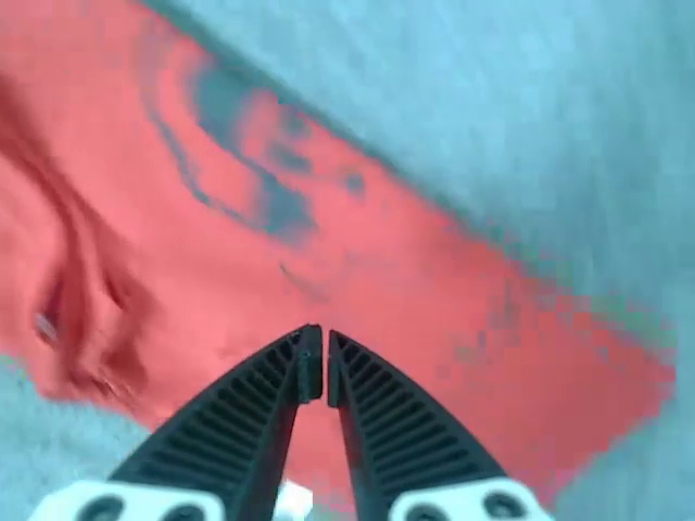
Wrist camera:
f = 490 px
[request] Give the depth of the red shirt at pixel x=456, y=359 relative to the camera. Use centimetres.
[reply] 20.8cm.
[request] In terms of distance to the camera, which is greater: the spot at x=669, y=243 or the spot at x=262, y=406?
[reply] The spot at x=669, y=243.
[request] Tell me the distance from the viewpoint to the spot at x=214, y=144. Use centimetres.
[reply] 17.6cm.
